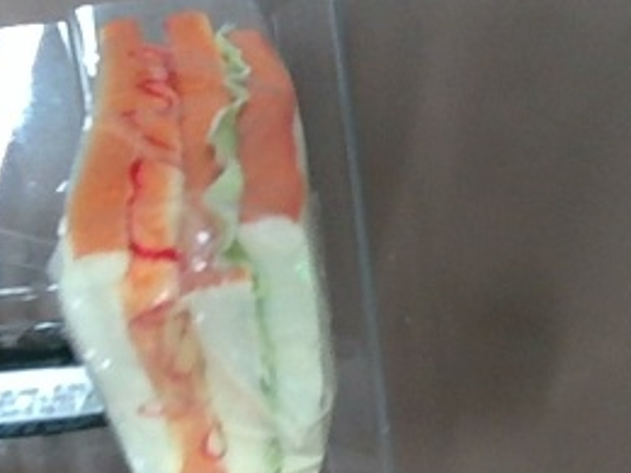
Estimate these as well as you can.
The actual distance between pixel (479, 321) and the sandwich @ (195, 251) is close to 27.3 centimetres.
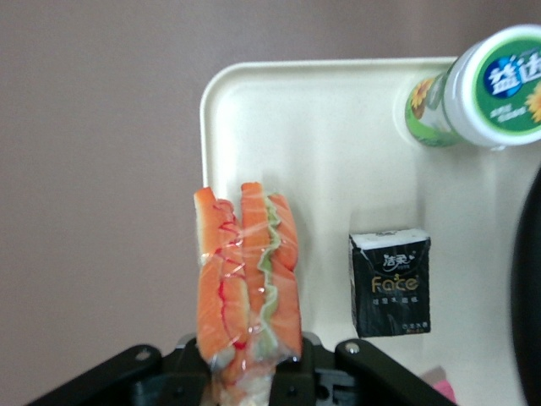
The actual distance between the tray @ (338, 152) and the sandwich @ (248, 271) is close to 14.1 centimetres.
